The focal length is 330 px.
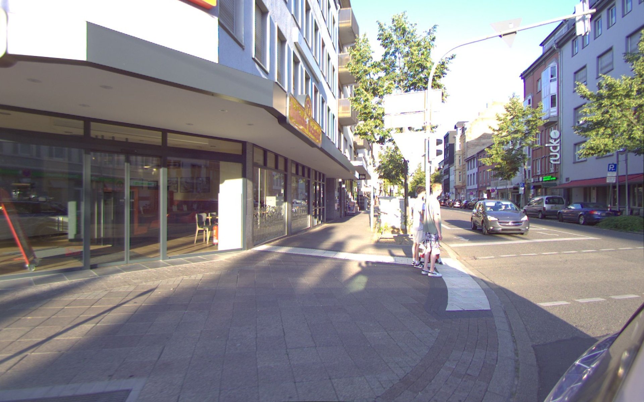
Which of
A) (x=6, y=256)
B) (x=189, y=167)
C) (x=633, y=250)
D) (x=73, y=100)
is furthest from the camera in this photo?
(x=189, y=167)

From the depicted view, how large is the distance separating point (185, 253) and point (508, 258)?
7.82 m

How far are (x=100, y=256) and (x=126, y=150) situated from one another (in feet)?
7.22

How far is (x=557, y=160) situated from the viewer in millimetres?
31661

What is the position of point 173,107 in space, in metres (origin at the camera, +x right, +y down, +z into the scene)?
(-2.42, -1.45, 5.60)

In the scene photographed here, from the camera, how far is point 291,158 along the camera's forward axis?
12226mm

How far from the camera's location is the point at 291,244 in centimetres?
934

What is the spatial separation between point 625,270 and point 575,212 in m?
17.6

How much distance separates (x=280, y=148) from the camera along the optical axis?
1001cm

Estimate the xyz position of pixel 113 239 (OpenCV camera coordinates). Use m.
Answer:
(-5.58, 1.11, 9.10)

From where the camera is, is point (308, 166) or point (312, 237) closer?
point (312, 237)

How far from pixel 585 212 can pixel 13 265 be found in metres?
26.1

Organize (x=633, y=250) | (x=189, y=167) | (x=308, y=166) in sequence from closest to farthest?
(x=633, y=250), (x=308, y=166), (x=189, y=167)

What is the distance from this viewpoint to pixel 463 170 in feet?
247

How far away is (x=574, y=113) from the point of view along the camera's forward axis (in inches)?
1182

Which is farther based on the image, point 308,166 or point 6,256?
point 308,166

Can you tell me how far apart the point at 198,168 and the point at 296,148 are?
8.18 meters

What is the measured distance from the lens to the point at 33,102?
5352 millimetres

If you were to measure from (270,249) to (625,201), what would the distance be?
27417 millimetres

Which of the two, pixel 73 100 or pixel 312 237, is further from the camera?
pixel 312 237

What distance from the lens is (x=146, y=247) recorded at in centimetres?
839

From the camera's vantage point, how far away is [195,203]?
15212 millimetres

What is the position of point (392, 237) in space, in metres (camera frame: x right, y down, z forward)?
(2.89, 1.50, 12.79)
